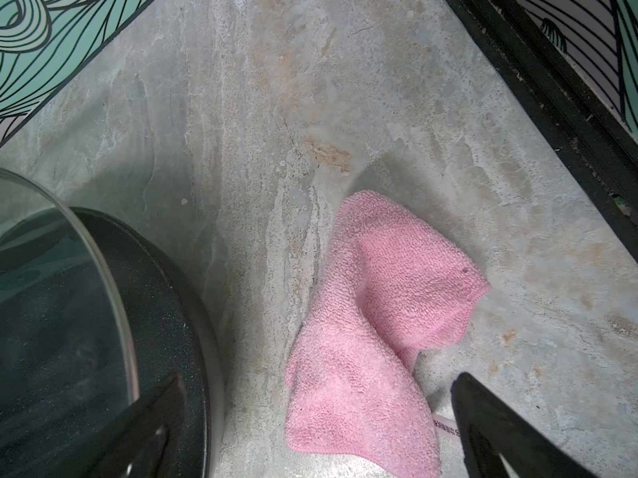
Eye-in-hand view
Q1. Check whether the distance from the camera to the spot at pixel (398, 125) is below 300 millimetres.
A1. yes

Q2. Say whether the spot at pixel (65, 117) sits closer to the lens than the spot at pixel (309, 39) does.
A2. no

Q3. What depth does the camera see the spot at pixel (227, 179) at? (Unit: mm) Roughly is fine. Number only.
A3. 285

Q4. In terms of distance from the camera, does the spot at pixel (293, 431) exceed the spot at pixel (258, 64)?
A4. no

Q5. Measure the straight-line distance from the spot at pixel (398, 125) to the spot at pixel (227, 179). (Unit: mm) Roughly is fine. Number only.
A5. 178

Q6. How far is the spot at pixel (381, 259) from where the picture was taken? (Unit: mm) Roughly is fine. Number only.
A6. 210

